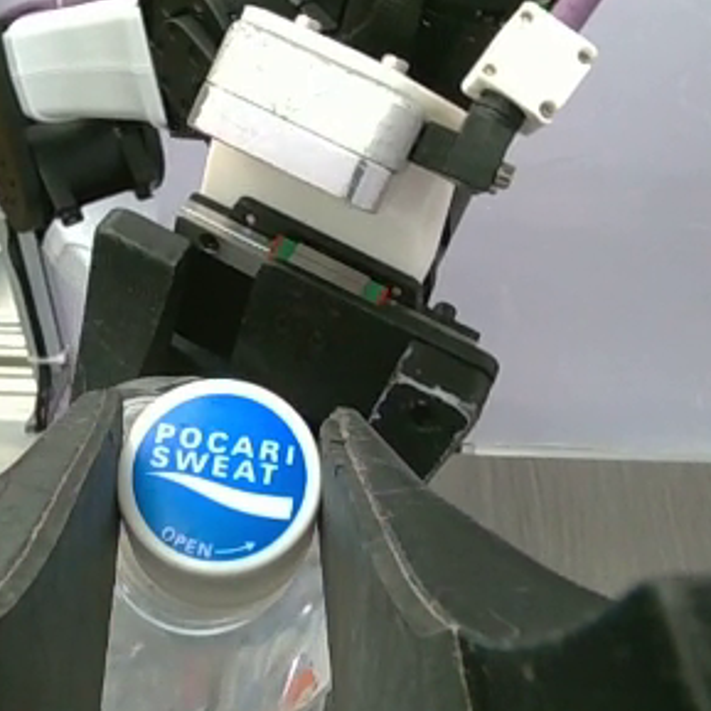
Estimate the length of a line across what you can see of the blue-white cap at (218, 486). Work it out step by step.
Physical size ≈ 3.0 cm
Opposite edges: (218, 380), (218, 596)
Apparent size = 596 - 380 = 216 px
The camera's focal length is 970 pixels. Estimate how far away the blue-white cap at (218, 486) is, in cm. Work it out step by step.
Distance from the camera = focal length × physical size / apparent size = 970 × 3.0 / 216 = 13.5 cm
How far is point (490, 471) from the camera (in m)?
0.77
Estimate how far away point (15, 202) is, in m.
0.55
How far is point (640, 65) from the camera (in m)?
0.68
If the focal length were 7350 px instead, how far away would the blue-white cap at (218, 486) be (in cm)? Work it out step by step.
Distance from the camera = focal length × physical size / apparent size = 7350 × 3.0 / 216 = 102.1 cm
